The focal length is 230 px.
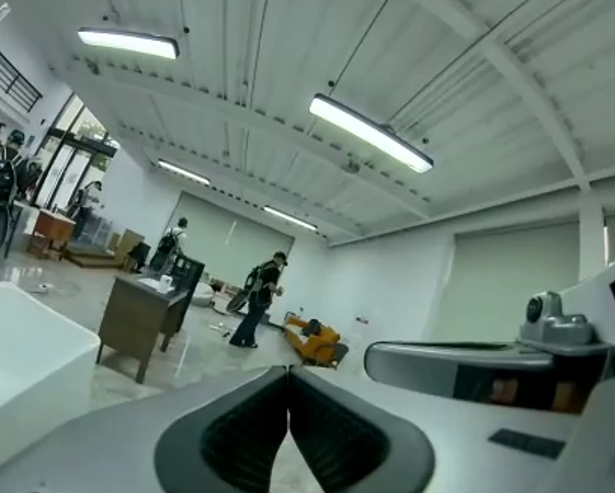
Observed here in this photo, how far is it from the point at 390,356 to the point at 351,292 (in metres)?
4.52

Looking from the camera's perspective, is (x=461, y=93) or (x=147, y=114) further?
(x=147, y=114)

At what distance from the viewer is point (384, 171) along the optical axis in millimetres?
2808

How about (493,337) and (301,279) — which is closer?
(493,337)

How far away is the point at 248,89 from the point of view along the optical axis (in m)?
2.11

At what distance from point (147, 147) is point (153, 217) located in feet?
5.04

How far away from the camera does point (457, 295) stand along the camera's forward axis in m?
2.57

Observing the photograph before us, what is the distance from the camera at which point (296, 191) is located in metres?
4.27

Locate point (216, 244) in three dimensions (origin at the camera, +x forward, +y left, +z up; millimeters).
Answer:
(4773, 1984, 55)

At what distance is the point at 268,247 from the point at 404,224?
9.462 ft

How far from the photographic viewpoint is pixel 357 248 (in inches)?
198.57

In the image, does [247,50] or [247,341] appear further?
[247,341]

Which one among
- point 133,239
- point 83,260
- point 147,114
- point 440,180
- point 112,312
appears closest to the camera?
point 112,312

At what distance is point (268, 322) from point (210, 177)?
3471 millimetres

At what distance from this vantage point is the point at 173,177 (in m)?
4.54

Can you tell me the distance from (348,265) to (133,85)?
4.92 m

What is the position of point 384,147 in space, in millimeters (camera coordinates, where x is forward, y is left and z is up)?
(1892, -682, 865)

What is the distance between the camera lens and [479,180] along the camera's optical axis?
2.20m

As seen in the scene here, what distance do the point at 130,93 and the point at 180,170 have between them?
1783 millimetres

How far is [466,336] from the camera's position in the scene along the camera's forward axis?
221.9cm

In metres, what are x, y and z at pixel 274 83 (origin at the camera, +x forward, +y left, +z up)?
(1.972, 0.300, 1.605)

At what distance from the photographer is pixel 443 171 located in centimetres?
233.9

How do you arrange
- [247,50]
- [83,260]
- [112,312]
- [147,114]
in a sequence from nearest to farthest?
[112,312] < [247,50] < [147,114] < [83,260]
